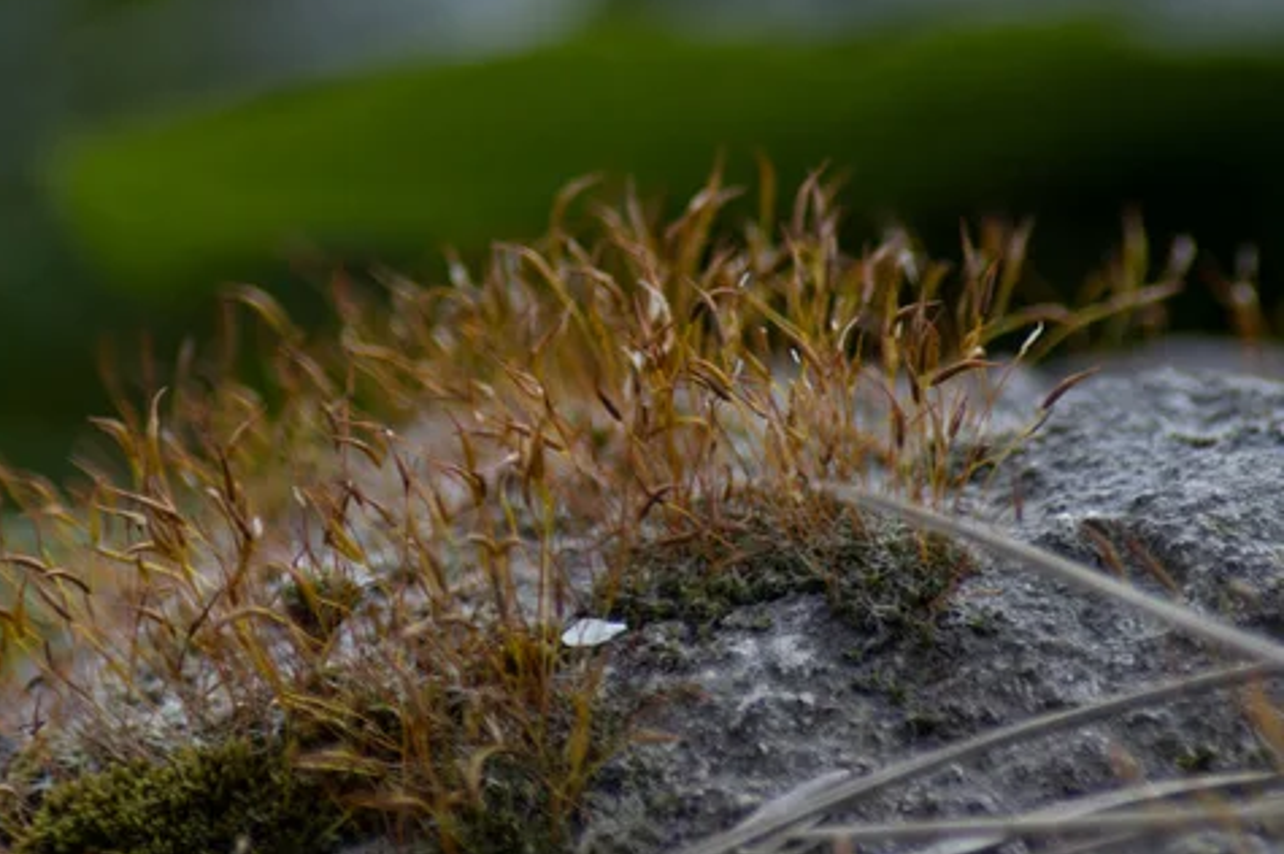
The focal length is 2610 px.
**is the surface at (704, 644) closer than 9 cm to the camera
Return a boolean.**
false

**Quick one: depth of the moss clump located at (790, 566)? Answer in a sentence.**
Relative to the camera, the moss clump located at (790, 566) sits at a depth of 17.7 cm.

**What depth would a depth sensor at the camera report for the surface at (898, 579)? Answer in a sentence.**
From the lens, the surface at (898, 579) is about 17.3 cm away.

**Camera distance of the surface at (344, 822)? Answer in a sentence.**
From where the picture was taken, the surface at (344, 822) is about 16.7 cm away.

**Report the depth value at the surface at (496, 690). Answer in a sentence.**
The depth of the surface at (496, 690) is 16.5 cm.

